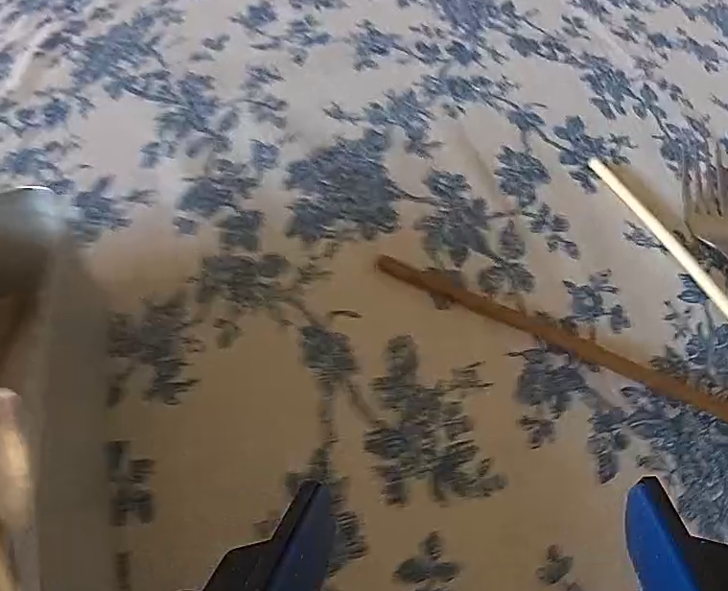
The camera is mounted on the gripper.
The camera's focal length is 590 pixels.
farther from viewpoint point <261, 180> vs point <328, 298>: Point <261, 180>
estimated depth of point <659, 356>: 19.5 cm
range to point <398, 349>: 20.0 cm
point <106, 444> depth from viewpoint: 17.6 cm
camera range to point <131, 422>: 18.5 cm
